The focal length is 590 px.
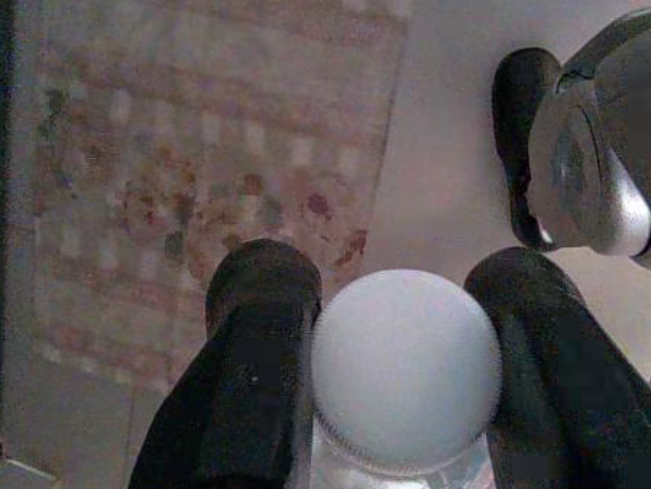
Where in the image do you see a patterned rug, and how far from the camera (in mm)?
[204,117], 641 mm

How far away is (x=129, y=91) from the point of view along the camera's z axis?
25.65 inches

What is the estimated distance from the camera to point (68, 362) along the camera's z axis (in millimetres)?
791

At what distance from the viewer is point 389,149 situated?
602mm

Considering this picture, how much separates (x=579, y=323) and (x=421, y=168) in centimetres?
53.9

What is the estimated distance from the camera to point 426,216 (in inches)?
24.12

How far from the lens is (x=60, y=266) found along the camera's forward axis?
74.3cm

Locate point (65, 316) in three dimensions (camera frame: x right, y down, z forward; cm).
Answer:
(-33.1, 9.1, 76.7)

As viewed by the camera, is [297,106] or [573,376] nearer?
[573,376]

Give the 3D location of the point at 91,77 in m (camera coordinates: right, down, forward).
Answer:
(-0.256, -0.184, 0.657)

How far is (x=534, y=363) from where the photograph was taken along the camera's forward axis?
7.1 cm

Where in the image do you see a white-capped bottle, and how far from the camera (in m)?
(405, 401), 0.077 m

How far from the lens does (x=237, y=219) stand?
669 mm

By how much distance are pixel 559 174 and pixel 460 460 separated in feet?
0.814

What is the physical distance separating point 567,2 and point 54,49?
536 millimetres

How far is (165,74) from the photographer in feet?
2.089

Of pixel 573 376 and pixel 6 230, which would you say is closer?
pixel 573 376

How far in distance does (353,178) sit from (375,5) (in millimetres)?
173

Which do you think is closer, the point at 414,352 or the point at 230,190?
the point at 414,352
